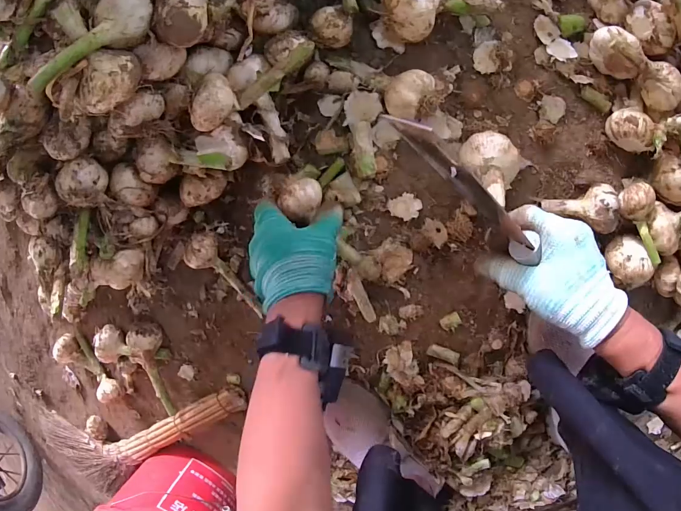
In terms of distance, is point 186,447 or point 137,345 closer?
point 137,345

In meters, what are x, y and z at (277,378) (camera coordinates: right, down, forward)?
(-0.049, 0.090, 0.270)

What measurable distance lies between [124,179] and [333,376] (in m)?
0.294

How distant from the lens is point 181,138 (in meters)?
0.343

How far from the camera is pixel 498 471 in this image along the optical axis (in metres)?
0.445

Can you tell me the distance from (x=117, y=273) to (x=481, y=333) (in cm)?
41.9

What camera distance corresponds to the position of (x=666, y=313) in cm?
34.0

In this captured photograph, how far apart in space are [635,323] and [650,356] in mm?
27

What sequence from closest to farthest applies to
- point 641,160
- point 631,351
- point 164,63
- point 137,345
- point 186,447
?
point 631,351 → point 164,63 → point 641,160 → point 137,345 → point 186,447

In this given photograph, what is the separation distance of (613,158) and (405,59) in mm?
247

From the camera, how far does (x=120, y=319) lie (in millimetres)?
526

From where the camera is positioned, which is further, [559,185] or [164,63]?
[559,185]

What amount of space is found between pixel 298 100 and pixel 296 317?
8.46 inches

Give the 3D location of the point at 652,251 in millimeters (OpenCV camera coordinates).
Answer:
(311, -9, 283)

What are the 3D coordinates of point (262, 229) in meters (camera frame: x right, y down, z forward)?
(-0.069, -0.023, 0.325)

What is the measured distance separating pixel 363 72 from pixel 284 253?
18.8 centimetres

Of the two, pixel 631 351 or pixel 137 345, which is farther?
pixel 137 345

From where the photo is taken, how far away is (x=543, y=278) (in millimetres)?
228

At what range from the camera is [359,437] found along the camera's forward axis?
0.421 m

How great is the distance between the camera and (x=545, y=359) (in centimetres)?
27.6

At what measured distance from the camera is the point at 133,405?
0.582 metres

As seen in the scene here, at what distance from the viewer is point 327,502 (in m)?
0.247

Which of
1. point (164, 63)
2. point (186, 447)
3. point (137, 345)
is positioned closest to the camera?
point (164, 63)
